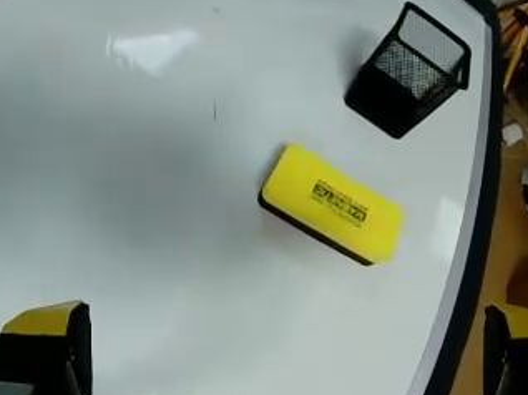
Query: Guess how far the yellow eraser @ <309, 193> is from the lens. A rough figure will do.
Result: Roughly 27 centimeters from the viewpoint.
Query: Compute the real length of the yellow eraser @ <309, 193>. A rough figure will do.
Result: Around 11 centimeters long.
